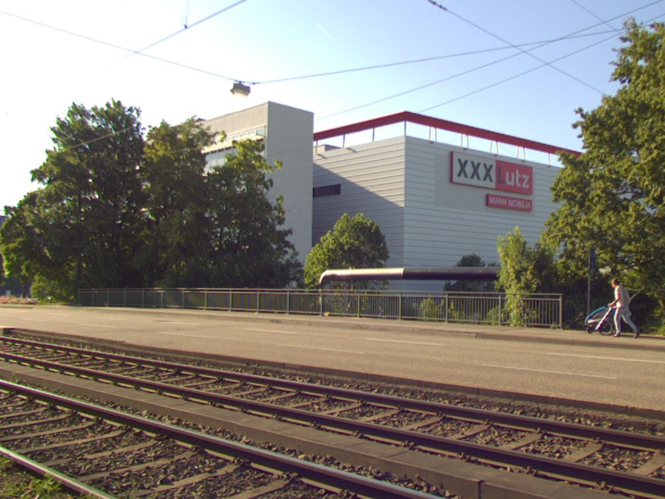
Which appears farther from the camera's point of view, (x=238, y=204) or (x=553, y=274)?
(x=238, y=204)

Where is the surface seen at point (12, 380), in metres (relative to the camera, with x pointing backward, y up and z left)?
(-11.26, -2.15, 5.36)

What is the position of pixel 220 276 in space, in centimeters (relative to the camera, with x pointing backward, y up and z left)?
(-4292, -176, 723)

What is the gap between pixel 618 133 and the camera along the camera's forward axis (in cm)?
2384

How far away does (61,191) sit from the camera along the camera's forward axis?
5012cm

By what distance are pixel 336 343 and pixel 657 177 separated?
1159cm

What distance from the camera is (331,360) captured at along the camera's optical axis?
14.8m

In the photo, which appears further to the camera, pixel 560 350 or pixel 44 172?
pixel 44 172

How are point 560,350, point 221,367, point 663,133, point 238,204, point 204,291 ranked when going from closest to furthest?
point 221,367 < point 560,350 < point 663,133 < point 204,291 < point 238,204

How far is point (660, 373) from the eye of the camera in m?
12.5

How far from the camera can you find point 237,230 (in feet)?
170

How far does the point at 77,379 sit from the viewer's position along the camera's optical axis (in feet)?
38.3

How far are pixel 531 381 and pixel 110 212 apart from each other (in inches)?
1755

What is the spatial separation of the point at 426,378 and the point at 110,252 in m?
46.6

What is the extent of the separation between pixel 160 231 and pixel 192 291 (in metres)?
6.13

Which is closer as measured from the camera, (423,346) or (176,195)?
(423,346)

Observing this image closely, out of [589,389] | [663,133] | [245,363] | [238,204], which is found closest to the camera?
[589,389]

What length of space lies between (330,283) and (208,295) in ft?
48.5

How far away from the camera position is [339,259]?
57904mm

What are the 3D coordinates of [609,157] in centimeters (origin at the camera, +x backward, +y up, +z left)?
(-2372, 333, -1028)

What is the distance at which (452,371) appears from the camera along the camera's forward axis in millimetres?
12645

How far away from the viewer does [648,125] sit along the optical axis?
2249 centimetres

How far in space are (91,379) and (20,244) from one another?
44287mm
